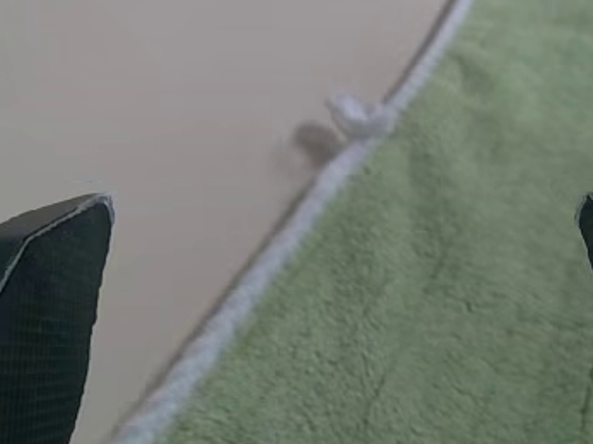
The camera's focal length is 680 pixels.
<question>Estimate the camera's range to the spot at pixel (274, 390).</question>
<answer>0.179 meters</answer>
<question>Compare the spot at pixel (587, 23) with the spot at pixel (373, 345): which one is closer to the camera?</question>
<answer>the spot at pixel (373, 345)</answer>
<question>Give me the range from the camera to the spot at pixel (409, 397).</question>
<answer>0.180 meters</answer>
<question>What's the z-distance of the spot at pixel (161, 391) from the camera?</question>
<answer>0.177 meters</answer>
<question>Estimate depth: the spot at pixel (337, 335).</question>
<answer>0.193 meters</answer>
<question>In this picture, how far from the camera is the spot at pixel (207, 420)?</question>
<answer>0.171 meters</answer>
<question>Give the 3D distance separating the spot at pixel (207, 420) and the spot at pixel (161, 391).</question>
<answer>0.015 meters</answer>
